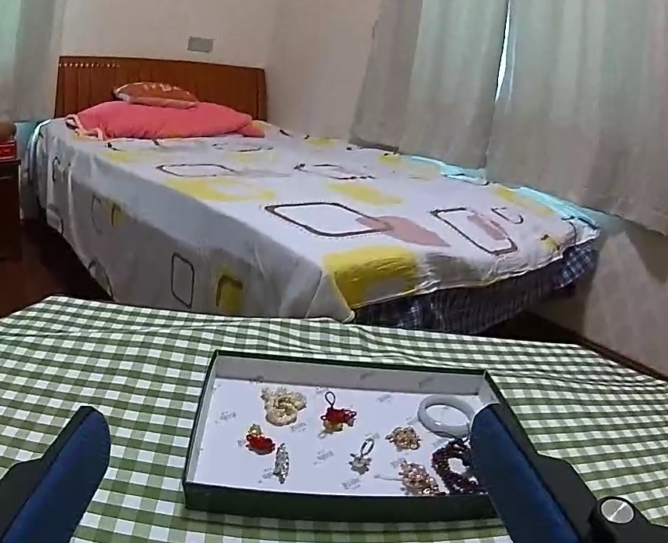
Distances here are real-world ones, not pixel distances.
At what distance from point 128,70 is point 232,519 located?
2535 mm

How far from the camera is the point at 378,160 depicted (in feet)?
6.867

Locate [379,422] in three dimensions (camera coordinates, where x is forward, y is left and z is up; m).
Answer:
(0.496, -0.050, -0.160)

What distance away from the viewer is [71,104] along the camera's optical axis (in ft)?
6.859

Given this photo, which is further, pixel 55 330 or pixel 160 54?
pixel 160 54

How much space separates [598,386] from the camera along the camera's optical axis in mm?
635

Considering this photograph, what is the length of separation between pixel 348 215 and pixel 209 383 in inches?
25.11

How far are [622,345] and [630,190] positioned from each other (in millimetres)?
614

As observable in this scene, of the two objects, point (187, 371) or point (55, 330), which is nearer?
point (187, 371)

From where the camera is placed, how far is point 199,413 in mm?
420

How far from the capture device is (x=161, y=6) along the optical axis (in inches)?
91.55

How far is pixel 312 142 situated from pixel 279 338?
1915 millimetres

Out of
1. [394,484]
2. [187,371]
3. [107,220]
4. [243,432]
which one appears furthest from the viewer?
[107,220]

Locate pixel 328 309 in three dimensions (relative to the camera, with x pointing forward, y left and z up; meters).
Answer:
(0.751, 0.008, -0.059)

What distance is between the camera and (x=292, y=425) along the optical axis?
0.473 meters

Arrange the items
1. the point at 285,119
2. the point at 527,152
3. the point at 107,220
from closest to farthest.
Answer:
the point at 107,220, the point at 527,152, the point at 285,119

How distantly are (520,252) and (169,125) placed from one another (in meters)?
1.603

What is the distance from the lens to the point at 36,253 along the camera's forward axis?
196.2cm

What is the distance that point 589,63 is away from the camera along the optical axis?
153.2 cm

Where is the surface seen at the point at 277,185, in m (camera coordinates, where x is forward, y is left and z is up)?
(1.235, 0.144, 0.224)

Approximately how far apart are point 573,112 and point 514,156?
32.6 cm

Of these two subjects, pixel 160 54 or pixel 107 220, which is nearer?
pixel 107 220

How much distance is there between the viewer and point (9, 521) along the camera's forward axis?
0.209ft
